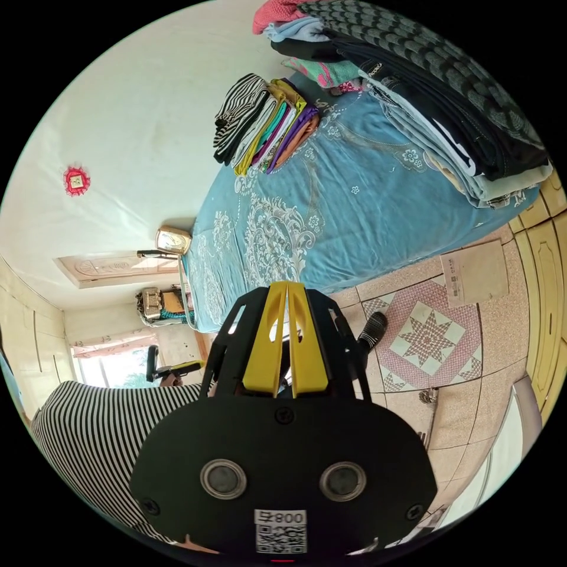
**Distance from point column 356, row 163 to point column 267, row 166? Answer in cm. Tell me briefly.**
Just about 33.7cm.

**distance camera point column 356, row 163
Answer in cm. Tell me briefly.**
Depth: 34.6cm.

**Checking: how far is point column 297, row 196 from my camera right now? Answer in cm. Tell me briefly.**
Looks like 50.8cm.

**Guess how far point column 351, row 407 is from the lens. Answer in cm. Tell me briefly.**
Approximately 4.6cm.

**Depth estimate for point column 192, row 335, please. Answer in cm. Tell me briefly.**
I'd estimate 351.3cm.

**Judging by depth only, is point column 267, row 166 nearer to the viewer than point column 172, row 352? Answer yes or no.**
Yes.

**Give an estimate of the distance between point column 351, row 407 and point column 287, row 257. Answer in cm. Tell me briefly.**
I'd say 53.9cm.

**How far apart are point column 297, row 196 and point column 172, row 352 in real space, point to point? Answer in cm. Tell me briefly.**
411.0cm

